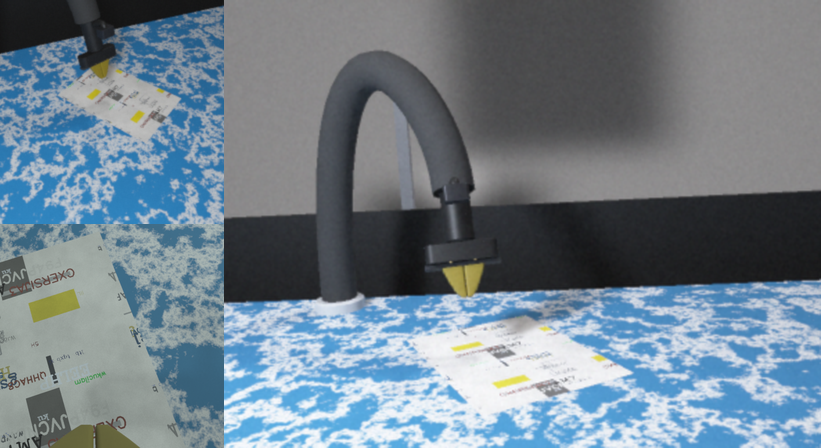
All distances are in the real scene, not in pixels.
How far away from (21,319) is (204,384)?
176 mm

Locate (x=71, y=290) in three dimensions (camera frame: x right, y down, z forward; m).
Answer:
(-0.041, -0.045, 0.239)

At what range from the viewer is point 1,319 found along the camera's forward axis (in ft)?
0.751

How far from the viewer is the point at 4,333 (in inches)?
8.87

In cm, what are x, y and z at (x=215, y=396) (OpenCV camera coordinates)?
(8.7, 5.1, 21.7)

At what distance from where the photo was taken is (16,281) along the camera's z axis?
24.1 centimetres

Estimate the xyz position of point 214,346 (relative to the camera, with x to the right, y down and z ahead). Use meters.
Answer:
(0.091, 0.010, 0.228)

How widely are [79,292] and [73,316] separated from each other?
0.025 metres

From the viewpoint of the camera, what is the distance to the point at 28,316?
231mm

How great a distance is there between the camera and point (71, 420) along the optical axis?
0.206 metres

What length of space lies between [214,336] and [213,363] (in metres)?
0.025

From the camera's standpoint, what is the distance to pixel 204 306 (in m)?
0.239

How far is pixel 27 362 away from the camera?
0.219 metres

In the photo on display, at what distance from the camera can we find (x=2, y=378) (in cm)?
21.4

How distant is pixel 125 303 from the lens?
237mm

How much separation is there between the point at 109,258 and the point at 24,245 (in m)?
0.092

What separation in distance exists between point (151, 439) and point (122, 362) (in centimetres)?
6.8
